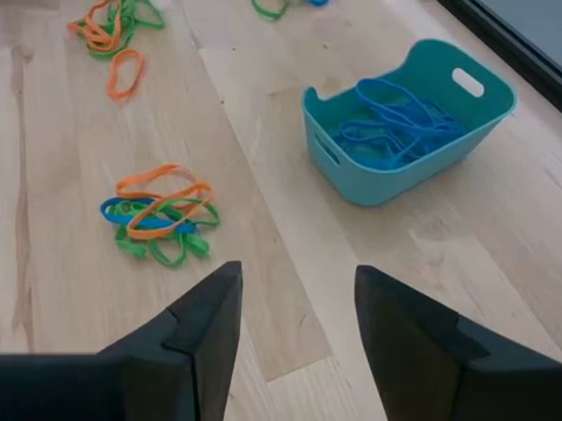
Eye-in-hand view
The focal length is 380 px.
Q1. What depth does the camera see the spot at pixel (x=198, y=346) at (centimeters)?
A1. 6.0 centimeters

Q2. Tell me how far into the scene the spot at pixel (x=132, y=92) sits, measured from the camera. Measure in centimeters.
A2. 38.1 centimeters

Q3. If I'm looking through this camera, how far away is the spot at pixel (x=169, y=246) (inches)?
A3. 11.3 inches

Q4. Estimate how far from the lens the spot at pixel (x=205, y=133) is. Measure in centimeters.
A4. 35.2 centimeters

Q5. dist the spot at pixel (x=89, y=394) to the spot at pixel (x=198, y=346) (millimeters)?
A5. 26 millimeters

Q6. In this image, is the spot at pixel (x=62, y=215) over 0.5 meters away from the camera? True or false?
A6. false

